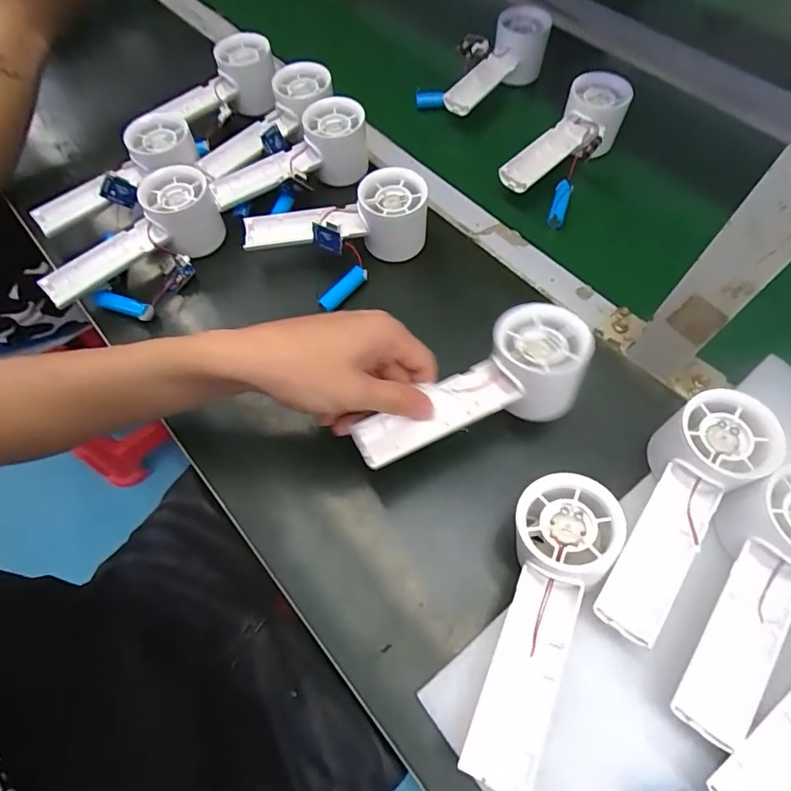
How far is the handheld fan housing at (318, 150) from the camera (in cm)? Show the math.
Edges: (210, 183), (367, 150)
Physical span: about 15.0 cm
Apparent span = sqrt((367 - 210)^2 + (183 - 150)^2) = 160 px
Focal length: about 480 px
Depth = focal length * physical span / apparent span = 480 * 15.0 / 160 = 45.0 cm
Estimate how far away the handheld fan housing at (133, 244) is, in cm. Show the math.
Edges: (38, 283), (221, 215)
Physical span: about 16.8 cm
Apparent span = sqrt((221 - 38)^2 + (283 - 215)^2) = 195 px
Depth = focal length * physical span / apparent span = 480 * 16.8 / 195 = 41.4 cm
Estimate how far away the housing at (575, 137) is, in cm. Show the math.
Edges: (620, 75), (519, 193)
Physical span: about 15.0 cm
Apparent span = sqrt((620 - 519)^2 + (193 - 75)^2) = 155 px
Depth = focal length * physical span / apparent span = 480 * 15.0 / 155 = 46.5 cm
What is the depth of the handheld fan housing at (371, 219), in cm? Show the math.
Edges: (244, 220), (426, 228)
Physical span: about 15.9 cm
Apparent span = sqrt((426 - 244)^2 + (228 - 220)^2) = 182 px
Depth = focal length * physical span / apparent span = 480 * 15.9 / 182 = 41.9 cm
